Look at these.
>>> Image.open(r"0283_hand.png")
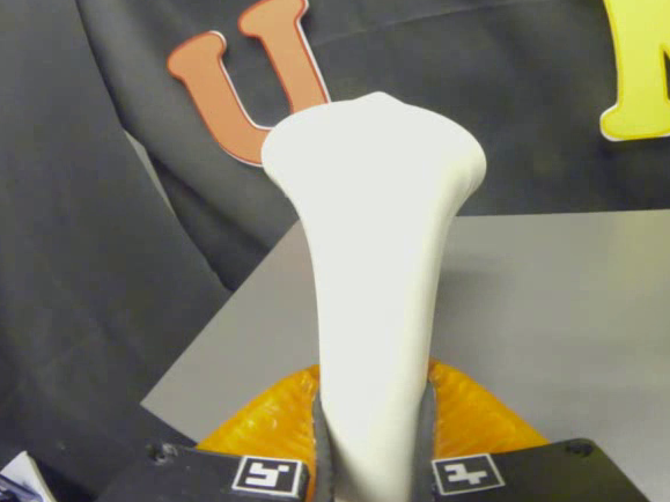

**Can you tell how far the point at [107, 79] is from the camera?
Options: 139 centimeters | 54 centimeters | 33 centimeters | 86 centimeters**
54 centimeters

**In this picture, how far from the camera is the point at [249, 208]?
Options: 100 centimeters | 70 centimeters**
70 centimeters

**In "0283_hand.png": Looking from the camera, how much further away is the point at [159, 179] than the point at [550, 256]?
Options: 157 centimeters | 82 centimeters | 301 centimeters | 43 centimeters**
43 centimeters

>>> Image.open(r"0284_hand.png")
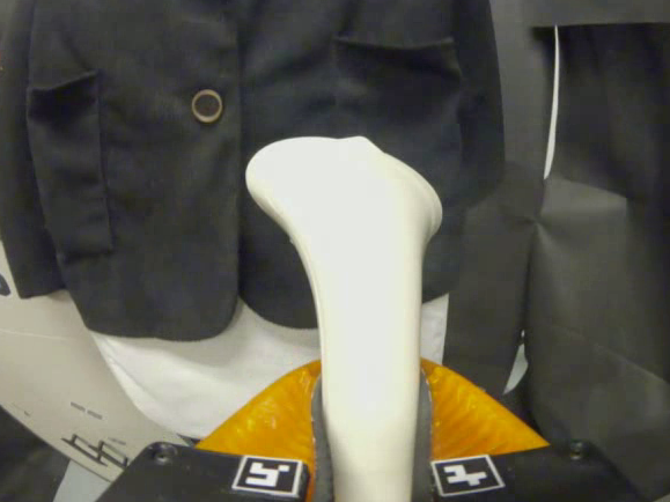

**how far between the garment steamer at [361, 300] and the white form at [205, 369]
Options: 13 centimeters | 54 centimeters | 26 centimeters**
26 centimeters

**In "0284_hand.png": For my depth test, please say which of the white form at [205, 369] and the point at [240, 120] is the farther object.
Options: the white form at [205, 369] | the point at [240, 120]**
the white form at [205, 369]

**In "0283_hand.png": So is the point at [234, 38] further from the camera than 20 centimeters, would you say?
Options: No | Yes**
Yes

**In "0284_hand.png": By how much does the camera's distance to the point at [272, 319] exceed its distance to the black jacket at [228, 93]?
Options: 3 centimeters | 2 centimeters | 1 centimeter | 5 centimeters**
5 centimeters

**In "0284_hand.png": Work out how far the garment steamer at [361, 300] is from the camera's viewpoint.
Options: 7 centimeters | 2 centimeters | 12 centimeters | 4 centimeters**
12 centimeters

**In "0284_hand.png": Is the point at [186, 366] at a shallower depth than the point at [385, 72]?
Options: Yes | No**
No

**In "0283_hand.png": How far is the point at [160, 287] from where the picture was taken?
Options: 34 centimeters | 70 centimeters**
70 centimeters

